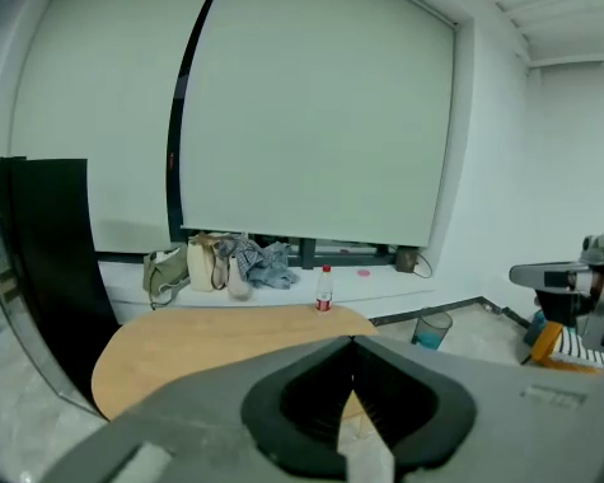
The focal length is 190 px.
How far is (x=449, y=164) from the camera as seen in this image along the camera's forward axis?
1031mm

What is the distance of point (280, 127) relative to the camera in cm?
99.2

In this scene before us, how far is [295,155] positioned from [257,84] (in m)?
0.463

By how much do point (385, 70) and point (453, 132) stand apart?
64.3cm

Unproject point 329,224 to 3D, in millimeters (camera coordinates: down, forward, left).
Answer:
(-108, 1195, -174)

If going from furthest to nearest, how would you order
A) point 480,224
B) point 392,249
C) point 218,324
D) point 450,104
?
point 392,249 → point 480,224 → point 450,104 → point 218,324

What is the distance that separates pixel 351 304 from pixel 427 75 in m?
1.658

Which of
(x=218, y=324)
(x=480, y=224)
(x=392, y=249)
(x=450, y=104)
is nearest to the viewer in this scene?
(x=218, y=324)

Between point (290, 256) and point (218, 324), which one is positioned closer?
point (218, 324)

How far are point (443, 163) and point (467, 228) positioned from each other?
0.529 metres

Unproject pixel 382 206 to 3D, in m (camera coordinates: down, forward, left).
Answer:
(-0.231, 1.161, -0.517)

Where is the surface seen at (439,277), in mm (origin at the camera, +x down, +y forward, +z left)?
(290, 1206, -1030)

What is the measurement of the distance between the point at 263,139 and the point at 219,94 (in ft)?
1.203

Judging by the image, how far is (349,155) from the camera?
1052 mm

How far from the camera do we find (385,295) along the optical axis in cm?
117.4

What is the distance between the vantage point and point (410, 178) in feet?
3.608

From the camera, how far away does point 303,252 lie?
4.190ft

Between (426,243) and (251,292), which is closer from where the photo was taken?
(251,292)

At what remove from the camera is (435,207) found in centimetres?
117.4

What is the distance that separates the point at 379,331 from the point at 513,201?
167.8 centimetres

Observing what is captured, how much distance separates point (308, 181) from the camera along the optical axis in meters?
1.102

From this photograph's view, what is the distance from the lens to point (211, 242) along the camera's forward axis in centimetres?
100.8

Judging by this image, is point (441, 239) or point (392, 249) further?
point (392, 249)
